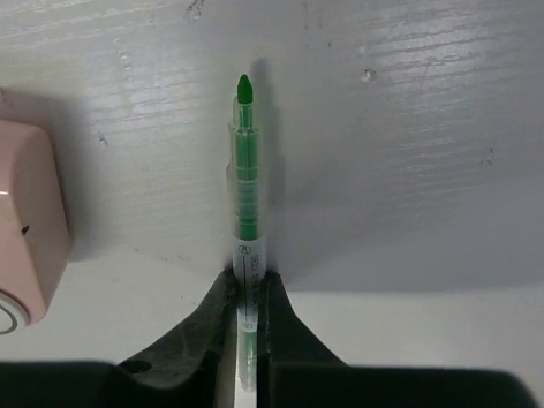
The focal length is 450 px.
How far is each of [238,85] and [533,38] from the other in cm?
5.8

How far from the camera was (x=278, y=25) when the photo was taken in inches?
3.45

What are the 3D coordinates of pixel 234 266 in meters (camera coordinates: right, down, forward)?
(-0.011, 0.018, 0.132)

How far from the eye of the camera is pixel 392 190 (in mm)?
116

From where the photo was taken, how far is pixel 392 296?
0.15m

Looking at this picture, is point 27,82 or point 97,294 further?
point 97,294

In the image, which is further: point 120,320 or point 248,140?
point 120,320

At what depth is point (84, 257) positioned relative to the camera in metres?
0.14

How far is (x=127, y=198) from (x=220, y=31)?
5.4 centimetres

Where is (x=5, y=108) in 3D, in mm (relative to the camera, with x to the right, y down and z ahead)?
(-61, -22, 103)

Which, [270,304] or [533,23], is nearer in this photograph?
[533,23]

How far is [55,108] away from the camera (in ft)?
0.34

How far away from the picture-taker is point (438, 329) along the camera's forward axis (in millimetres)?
161

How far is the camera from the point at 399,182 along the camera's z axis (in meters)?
0.11

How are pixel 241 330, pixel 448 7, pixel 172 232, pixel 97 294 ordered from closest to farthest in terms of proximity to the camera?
pixel 448 7, pixel 241 330, pixel 172 232, pixel 97 294

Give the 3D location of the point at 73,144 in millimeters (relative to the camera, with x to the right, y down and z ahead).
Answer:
(-48, -14, 110)

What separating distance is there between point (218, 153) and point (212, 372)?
5.5 cm

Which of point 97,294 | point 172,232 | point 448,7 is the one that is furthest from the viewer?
point 97,294

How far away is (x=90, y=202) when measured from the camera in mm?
124

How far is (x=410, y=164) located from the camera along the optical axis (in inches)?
4.31

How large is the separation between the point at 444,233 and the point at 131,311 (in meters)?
0.11

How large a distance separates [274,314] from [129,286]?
0.07 metres
